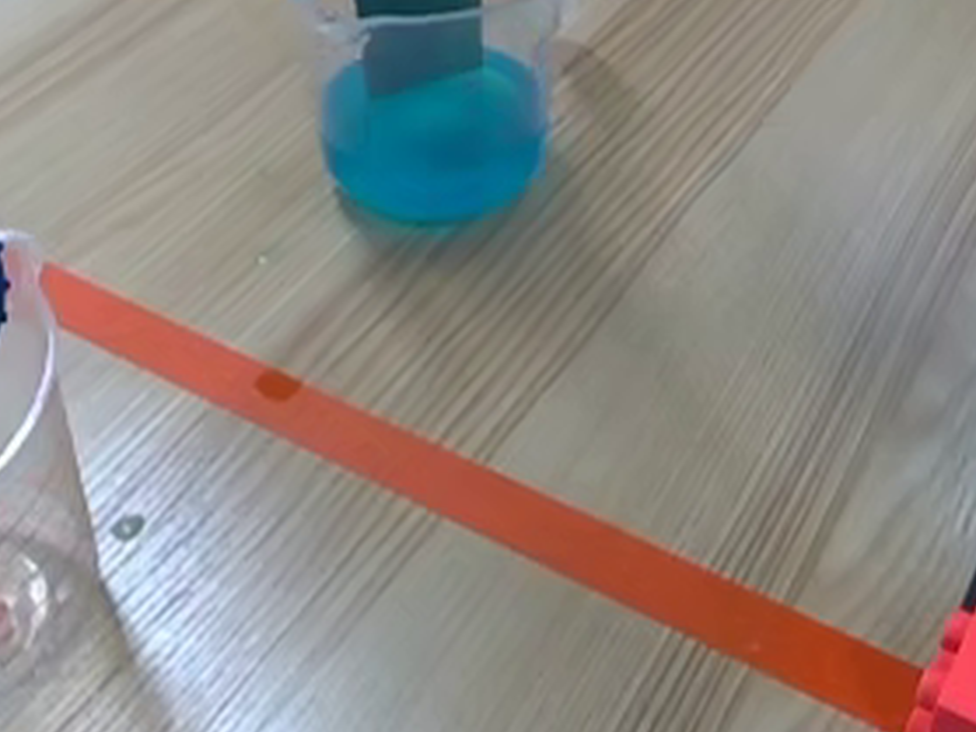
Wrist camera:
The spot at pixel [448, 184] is 18 millimeters above the table.
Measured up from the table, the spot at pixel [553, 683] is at 0 millimeters.
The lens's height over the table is 286 millimeters.
